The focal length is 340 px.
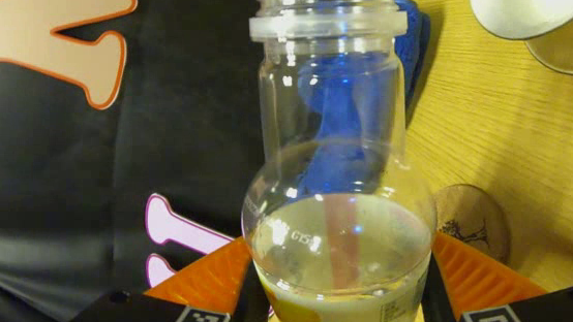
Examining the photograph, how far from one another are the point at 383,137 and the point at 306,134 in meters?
0.020

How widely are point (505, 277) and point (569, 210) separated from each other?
0.062 meters

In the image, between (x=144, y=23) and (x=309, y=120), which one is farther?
(x=144, y=23)

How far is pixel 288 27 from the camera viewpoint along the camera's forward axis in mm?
71

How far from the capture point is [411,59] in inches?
9.24

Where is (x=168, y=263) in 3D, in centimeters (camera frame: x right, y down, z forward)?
(-23.3, 23.4, 59.1)

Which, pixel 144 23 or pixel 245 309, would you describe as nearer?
pixel 245 309

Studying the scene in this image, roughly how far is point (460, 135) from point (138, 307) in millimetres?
208

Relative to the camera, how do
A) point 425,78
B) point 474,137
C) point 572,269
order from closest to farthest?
point 572,269 → point 474,137 → point 425,78

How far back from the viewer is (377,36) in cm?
7.2

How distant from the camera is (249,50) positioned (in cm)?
45.5

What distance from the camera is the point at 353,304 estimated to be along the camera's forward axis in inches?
3.55

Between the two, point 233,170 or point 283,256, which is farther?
point 233,170

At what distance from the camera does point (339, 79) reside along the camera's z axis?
0.075 meters

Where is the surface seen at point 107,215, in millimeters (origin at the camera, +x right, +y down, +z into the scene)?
(-334, 130, 548)

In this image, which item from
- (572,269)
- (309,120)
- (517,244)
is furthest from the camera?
(517,244)

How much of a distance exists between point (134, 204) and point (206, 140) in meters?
0.199

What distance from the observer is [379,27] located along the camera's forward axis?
70 mm

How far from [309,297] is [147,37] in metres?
0.462

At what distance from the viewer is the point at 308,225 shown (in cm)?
8.9

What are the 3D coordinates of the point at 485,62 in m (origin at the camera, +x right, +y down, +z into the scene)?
(0.132, -0.071, 0.182)

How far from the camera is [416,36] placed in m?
0.229

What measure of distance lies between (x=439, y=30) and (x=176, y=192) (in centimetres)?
48.0
